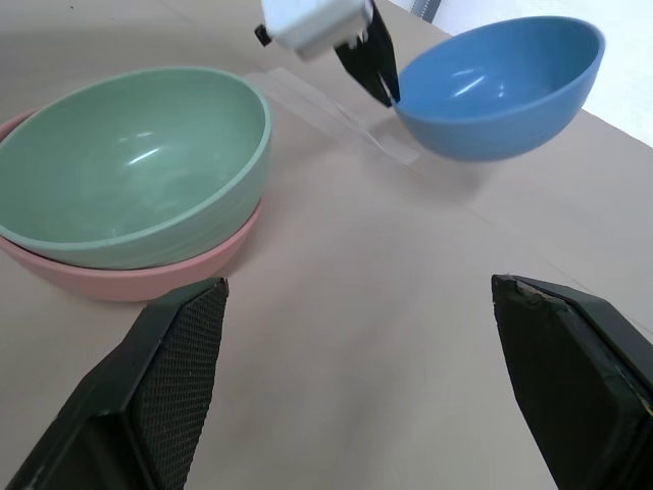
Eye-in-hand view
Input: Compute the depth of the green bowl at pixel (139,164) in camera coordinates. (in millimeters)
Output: about 256 millimeters
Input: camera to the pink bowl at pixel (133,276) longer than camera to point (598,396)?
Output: yes
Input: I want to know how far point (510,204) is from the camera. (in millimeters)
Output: about 389 millimeters
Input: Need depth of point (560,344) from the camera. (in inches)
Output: about 2.7 inches
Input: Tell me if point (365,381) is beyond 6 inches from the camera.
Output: yes
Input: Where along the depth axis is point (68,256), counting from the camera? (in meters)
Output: about 0.157 meters
